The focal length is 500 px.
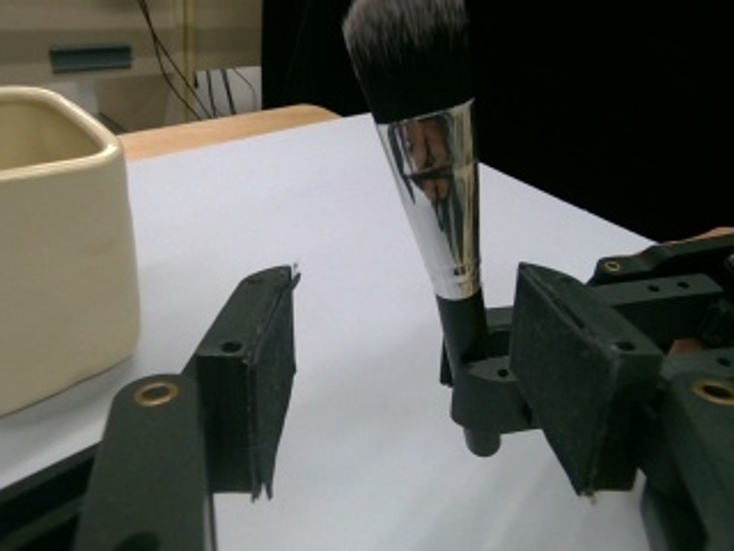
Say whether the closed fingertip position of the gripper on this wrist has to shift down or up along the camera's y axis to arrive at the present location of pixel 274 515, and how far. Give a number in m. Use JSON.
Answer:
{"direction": "down", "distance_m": 0.087}

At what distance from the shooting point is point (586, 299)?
3.37 inches

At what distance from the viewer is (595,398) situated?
7.3cm

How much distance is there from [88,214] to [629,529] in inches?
10.00

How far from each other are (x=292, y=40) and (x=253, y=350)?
1.443 meters

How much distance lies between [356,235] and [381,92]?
0.280 m

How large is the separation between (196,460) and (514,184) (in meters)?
0.498

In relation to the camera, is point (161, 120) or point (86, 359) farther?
point (161, 120)

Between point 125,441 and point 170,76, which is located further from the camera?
point 170,76

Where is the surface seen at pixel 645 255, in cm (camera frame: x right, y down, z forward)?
(9.5, -0.7, 17.1)

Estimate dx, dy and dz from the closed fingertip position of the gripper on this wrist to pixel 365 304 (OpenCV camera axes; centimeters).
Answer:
(-0.8, 1.1, 19.5)

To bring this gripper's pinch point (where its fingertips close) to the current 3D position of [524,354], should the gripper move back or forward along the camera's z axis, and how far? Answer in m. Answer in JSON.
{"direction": "back", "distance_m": 0.017}

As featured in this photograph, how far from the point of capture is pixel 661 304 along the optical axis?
157mm

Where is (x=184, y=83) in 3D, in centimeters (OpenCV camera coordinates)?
(-56.8, -59.7, 152.0)

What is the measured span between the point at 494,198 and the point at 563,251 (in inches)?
3.56

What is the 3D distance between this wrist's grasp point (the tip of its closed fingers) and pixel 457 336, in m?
0.026

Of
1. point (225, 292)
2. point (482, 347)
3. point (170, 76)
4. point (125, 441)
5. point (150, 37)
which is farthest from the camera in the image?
point (170, 76)

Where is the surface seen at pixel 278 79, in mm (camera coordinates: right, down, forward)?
(-256, -567, 1421)

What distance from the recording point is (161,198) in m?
0.360

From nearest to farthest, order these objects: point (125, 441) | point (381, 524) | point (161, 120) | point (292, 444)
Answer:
point (125, 441), point (381, 524), point (292, 444), point (161, 120)

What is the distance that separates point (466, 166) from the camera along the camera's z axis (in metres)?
0.100

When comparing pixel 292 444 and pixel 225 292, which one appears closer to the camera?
pixel 292 444

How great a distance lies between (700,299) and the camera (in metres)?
0.157

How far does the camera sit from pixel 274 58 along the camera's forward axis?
139.0 centimetres

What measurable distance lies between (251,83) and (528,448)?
1.907 meters

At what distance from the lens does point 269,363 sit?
84 millimetres

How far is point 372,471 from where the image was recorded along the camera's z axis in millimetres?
215
